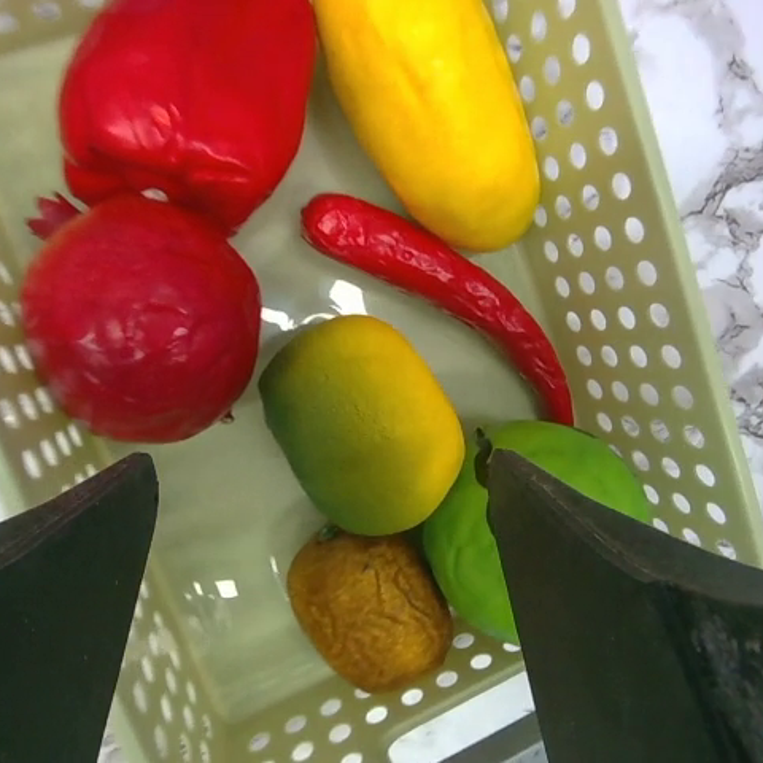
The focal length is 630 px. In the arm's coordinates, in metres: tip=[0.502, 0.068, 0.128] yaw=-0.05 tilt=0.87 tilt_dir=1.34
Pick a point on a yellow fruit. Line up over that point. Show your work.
Yellow fruit: pixel (417, 67)
Spot straight below the gripper: (298, 447)
Error right in the image ≈ 0.038 m
Error up in the image ≈ 0.116 m
Image right, in the arm's axes = (cos(yaw), sin(yaw)) = (cos(-0.05), sin(-0.05)) = (0.999, -0.050)
Image up, in the arm's axes = (-sin(yaw), cos(yaw)) = (0.050, 0.999)
Move = error right × image right + error up × image up = 0.038 × (0.999, -0.050) + 0.116 × (0.050, 0.999) = (0.044, 0.114) m
New position = tip + move = (0.502, 0.068) + (0.044, 0.114) = (0.546, 0.182) m
Length of the move = √(0.044² + 0.114²) = 0.122 m
Lined up before moving (within 0.02 m)? 0.122 ≥ 0.02, so no
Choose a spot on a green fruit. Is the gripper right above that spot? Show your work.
Green fruit: pixel (460, 544)
Spot straight below the gripper: (298, 447)
Error right in the image ≈ 0.055 m
Error up in the image ≈ -0.035 m
Image right, in the arm's axes = (cos(yaw), sin(yaw)) = (cos(-0.05), sin(-0.05)) = (0.999, -0.050)
Image up, in the arm's axes = (-sin(yaw), cos(yaw)) = (0.050, 0.999)
Move = error right × image right + error up × image up = 0.055 × (0.999, -0.050) + (-0.035) × (0.050, 0.999) = (0.053, -0.038) m
New position = tip + move = (0.502, 0.068) + (0.053, -0.038) = (0.555, 0.030) m
Length of the move = √(0.053² + (-0.038)²) = 0.065 m
Lined up (within 0.02 m)? 0.065 ≥ 0.02, so no
